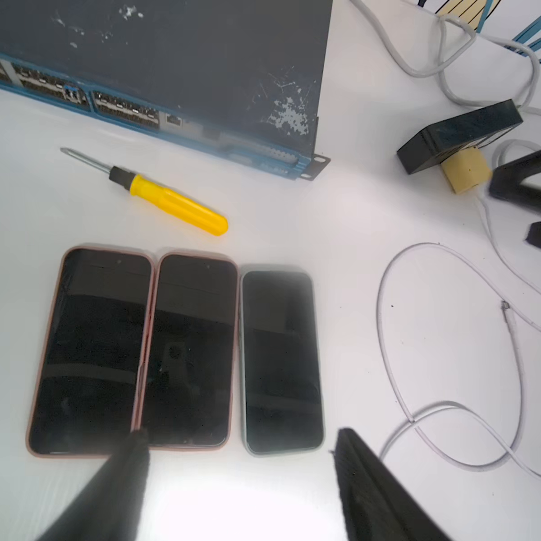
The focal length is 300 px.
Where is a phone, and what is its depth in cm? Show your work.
Location: (281, 393)
Endpoints: (241, 363), (318, 358)
Size in the image = √((318 - 241)² + (363 - 358)²) = 77 px
Physical size ≈ 7.3 cm
Distance from the camera = focal length × physical size / size in the image = 300 × 7.3 / 77 = 28.4 cm
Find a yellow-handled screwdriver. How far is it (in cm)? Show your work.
Location: (170, 201)
Endpoints: (63, 147), (226, 230)
Size in the image = √((226 - 63)² + (230 - 147)²) = 183 px
Physical size ≈ 16.5 cm
Distance from the camera = focal length × physical size / size in the image = 300 × 16.5 / 183 = 27.0 cm
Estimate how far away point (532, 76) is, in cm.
47.5
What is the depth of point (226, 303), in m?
0.273
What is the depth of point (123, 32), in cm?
27.1
